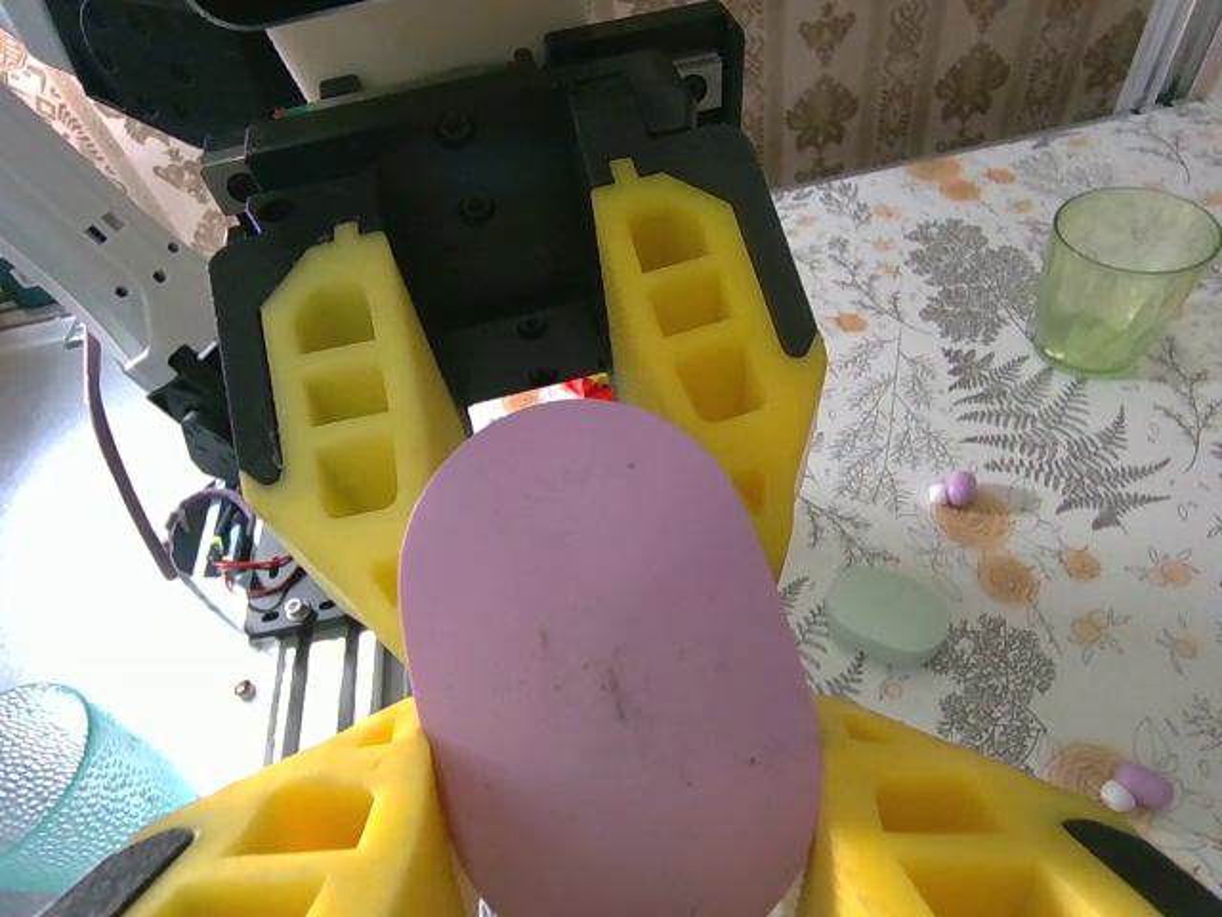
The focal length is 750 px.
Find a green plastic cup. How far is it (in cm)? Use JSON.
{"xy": [1131, 249], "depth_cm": 44.0}
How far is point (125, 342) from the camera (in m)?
0.36
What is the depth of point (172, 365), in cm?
36.1
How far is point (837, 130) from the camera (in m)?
0.70
